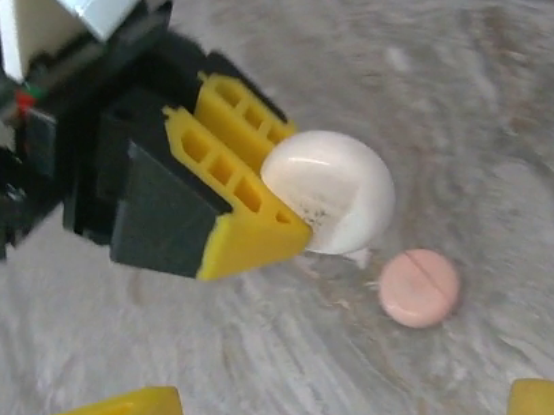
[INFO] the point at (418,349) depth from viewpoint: 31.8 cm.
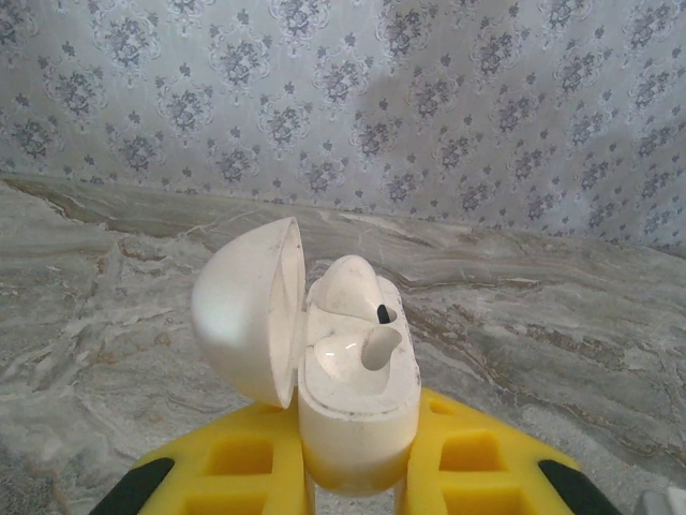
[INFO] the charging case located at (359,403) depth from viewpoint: 6.4 cm.
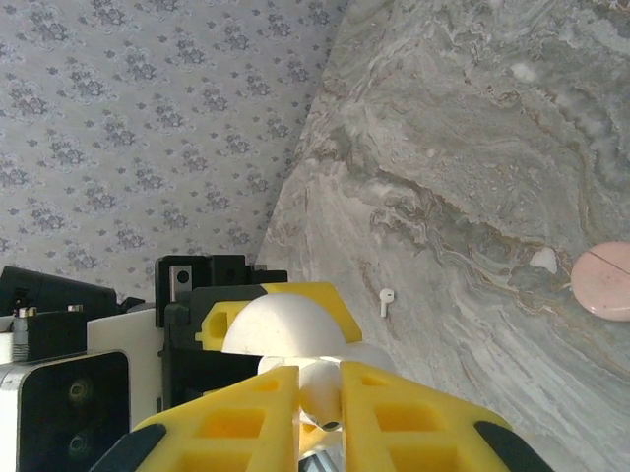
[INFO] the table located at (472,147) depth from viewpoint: 37.8 cm.
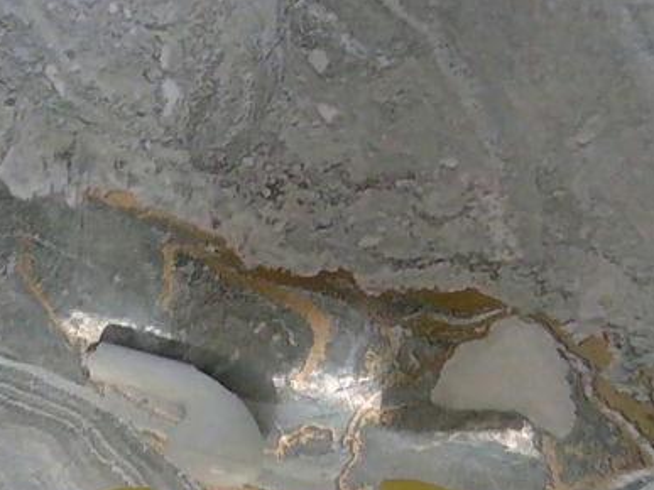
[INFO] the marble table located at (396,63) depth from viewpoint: 8.7 cm.
